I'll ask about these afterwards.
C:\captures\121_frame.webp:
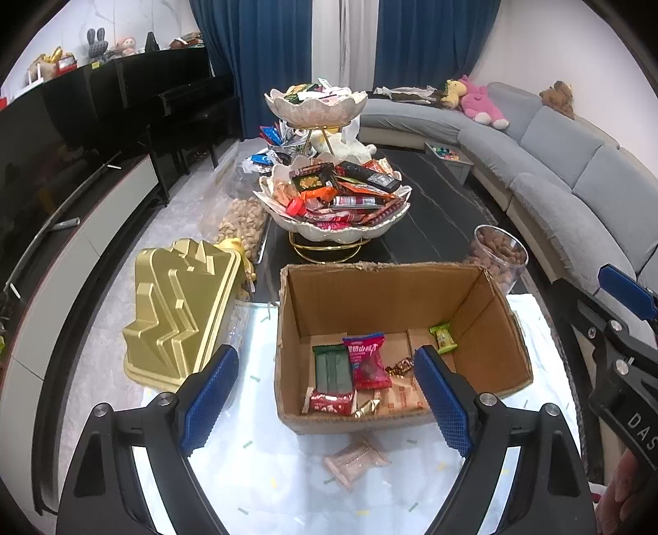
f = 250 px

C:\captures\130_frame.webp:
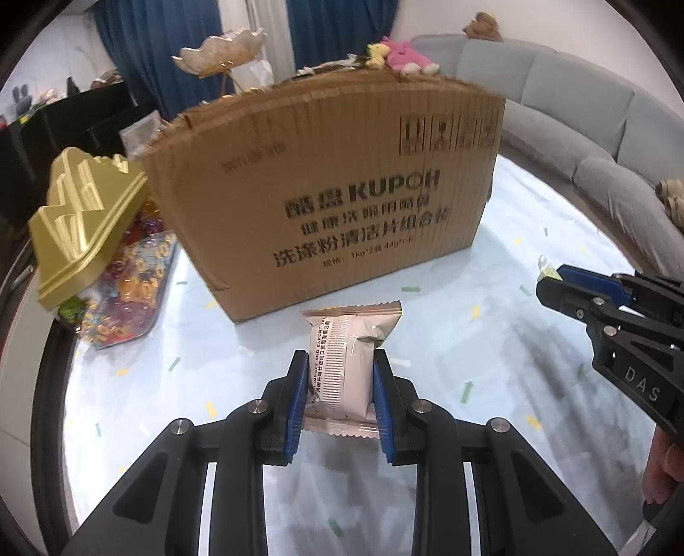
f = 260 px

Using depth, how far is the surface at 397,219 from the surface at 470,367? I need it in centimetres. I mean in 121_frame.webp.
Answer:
roughly 26.0 centimetres
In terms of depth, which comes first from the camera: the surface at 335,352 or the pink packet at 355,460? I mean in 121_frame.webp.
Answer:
the pink packet at 355,460
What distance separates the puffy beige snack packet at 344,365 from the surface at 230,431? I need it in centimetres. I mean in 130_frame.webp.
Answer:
~5.2 centimetres
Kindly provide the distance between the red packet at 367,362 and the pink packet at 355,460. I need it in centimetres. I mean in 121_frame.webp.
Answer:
About 12.2 centimetres apart.
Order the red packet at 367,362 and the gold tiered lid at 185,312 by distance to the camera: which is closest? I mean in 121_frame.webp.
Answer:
Closer: the gold tiered lid
